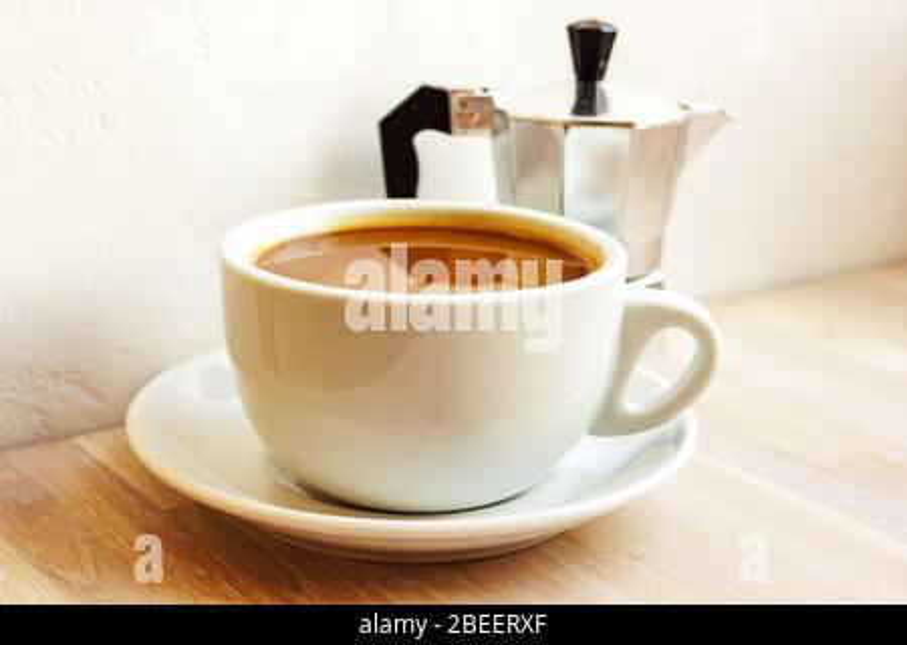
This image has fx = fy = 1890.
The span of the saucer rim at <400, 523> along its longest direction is 15 centimeters.
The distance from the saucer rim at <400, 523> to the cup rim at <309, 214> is 12 centimeters.
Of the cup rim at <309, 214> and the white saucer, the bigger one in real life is the white saucer.
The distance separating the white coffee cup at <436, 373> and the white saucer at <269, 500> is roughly 8 centimeters.
